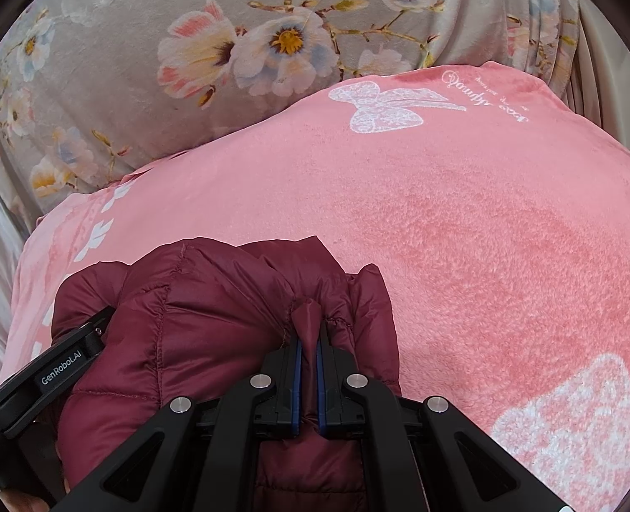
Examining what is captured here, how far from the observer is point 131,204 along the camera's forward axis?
1.362 feet

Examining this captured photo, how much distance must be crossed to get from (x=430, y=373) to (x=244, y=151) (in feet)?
1.225

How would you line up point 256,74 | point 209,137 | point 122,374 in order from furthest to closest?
point 209,137
point 256,74
point 122,374

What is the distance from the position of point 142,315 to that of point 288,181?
0.695 feet

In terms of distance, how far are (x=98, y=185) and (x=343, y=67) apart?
0.716m

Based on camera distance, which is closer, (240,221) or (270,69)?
(240,221)

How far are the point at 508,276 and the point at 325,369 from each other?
122 mm

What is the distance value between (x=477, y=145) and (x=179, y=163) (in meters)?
0.508

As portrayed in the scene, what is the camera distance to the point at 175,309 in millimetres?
100

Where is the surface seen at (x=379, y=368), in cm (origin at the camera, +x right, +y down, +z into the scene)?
(2.8, 4.8, 10.1)

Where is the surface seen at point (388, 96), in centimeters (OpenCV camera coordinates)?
(13.8, -30.2, 40.6)

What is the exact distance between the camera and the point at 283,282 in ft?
0.407

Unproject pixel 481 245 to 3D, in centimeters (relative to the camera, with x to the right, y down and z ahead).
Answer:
(10.9, -0.8, 14.4)

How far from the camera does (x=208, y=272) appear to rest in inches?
4.56

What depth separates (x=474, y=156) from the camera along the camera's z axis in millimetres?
218

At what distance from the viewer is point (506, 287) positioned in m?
0.119

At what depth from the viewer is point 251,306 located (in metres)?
0.114

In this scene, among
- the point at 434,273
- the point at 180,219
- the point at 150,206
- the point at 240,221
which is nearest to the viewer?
the point at 434,273

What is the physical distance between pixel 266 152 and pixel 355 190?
176mm

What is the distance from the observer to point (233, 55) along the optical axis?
1.207ft

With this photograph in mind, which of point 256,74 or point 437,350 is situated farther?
point 256,74

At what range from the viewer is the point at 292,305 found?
11.8 centimetres

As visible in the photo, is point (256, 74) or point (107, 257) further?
point (256, 74)
